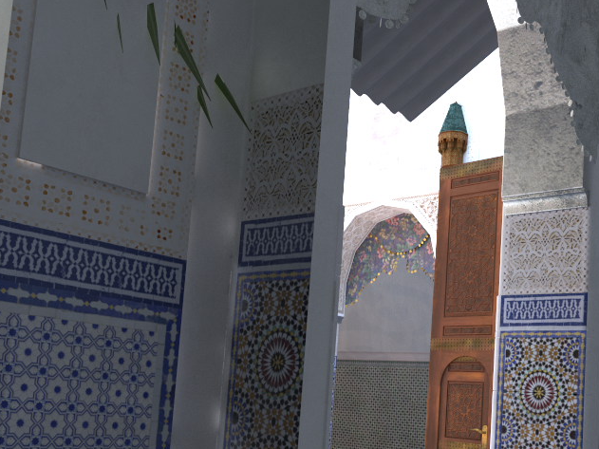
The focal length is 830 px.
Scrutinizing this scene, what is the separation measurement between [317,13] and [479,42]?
1700 millimetres

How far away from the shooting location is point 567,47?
90.6 inches

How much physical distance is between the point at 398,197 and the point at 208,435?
170 inches

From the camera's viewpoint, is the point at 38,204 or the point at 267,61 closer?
the point at 38,204

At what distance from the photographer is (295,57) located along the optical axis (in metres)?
1.73

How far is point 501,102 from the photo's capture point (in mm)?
5397

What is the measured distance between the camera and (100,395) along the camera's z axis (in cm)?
146

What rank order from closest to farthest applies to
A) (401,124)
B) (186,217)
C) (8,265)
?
(8,265)
(186,217)
(401,124)

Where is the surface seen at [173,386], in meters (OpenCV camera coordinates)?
(-0.24, 0.31, 1.58)

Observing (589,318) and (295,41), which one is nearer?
(295,41)

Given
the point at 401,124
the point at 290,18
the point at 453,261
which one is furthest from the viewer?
the point at 401,124

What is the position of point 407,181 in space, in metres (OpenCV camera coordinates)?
(0.75, -0.29, 5.76)

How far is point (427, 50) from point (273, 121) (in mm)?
1589

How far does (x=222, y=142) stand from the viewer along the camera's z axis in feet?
5.74

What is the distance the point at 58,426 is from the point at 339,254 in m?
0.57

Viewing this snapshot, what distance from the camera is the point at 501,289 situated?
2.51 m

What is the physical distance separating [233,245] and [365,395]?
704 centimetres

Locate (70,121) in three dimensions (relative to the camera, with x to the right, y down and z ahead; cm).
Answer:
(-39, -17, 147)

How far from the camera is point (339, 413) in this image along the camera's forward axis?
8699 millimetres

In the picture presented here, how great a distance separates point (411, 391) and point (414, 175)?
312cm

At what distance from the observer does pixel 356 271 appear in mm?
6303

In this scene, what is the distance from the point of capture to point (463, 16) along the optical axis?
308 centimetres

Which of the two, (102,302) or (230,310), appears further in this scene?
(230,310)
